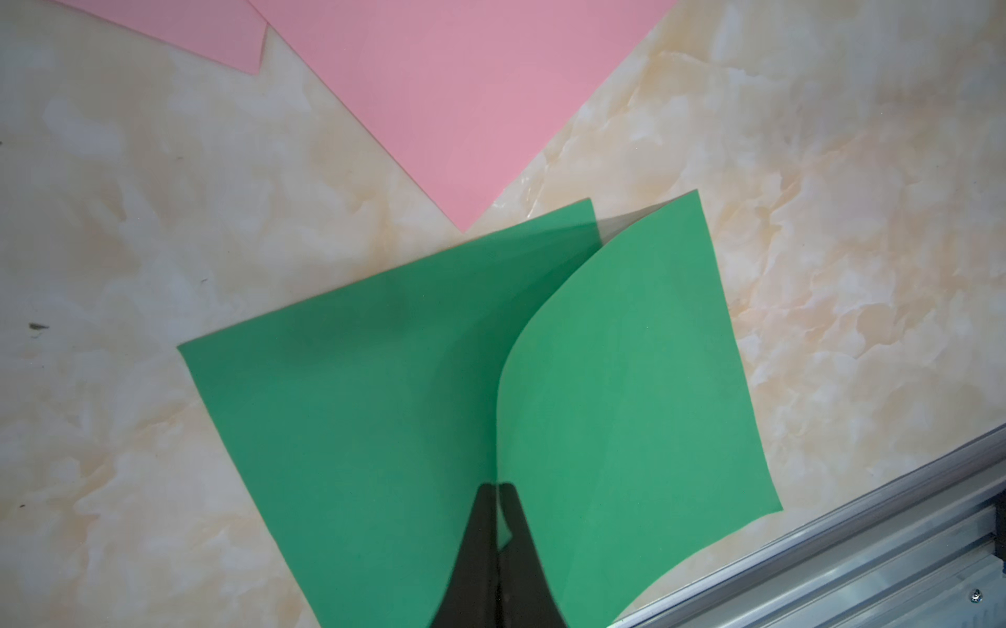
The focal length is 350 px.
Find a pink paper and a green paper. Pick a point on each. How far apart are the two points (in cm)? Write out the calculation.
Pink paper: at (462, 79), depth: about 14.8 cm
Green paper: at (630, 459), depth: about 16.7 cm
Offset in the image plane: about 17.6 cm
Depth offset = 16.7 - 14.8 = 1.9 cm
Total distance = sqrt(offset in the image plane^2 + depth offset^2) = sqrt(17.6^2 + 1.9^2) = 17.7 cm
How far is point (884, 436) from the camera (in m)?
0.226
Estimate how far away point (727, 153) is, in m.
0.175
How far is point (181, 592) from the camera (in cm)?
16.3
